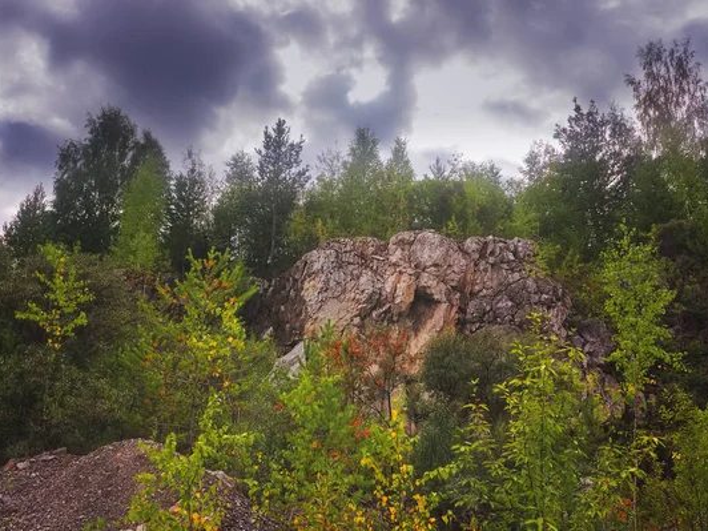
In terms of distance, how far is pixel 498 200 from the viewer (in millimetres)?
35187

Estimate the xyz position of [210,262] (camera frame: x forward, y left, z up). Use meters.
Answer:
(12.69, 3.88, 0.07)

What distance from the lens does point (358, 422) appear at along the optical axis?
7.86 m

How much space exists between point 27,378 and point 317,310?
15.7m

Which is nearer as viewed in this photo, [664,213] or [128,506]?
[128,506]

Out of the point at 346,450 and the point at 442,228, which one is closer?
the point at 346,450

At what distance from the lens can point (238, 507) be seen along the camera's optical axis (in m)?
10.4

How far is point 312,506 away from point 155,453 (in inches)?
81.9

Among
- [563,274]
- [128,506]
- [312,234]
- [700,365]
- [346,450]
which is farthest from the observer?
[312,234]

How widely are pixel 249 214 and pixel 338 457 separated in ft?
101

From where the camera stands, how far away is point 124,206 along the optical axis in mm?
39004

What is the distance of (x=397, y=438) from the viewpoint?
5745 mm

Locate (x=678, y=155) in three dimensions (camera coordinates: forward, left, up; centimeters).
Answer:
(3389, -2318, 790)

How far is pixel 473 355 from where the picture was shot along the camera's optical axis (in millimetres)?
18257

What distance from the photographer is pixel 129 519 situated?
5.40m

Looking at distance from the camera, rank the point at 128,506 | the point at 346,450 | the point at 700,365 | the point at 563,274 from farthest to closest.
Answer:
the point at 563,274 > the point at 700,365 > the point at 128,506 > the point at 346,450

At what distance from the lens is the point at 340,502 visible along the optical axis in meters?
6.23

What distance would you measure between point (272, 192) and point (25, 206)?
17.0 m

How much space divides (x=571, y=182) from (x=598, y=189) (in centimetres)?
176

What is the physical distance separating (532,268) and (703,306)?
8.46m

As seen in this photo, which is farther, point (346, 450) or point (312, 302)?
point (312, 302)

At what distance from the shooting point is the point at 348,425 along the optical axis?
7.76 metres

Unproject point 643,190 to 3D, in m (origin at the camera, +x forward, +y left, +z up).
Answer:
(29.64, -18.12, 4.67)
